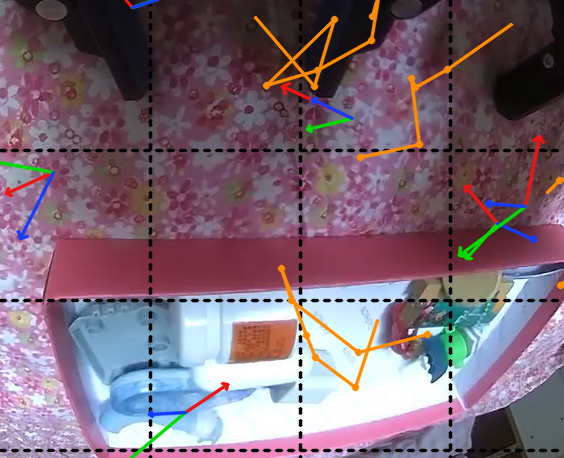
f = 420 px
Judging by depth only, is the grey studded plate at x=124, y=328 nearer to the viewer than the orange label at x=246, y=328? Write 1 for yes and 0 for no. 0
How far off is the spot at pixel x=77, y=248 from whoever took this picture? 0.141 meters.
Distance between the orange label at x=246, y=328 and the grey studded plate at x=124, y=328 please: 0.065 meters.
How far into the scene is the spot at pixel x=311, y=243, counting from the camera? 0.168 meters.
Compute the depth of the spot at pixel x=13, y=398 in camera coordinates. 0.206 meters.
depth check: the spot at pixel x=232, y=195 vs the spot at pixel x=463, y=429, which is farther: The spot at pixel x=463, y=429.
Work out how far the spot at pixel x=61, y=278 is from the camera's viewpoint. 0.127 meters.
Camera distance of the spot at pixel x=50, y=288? 0.123 meters.
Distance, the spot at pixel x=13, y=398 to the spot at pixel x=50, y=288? 0.150 meters.
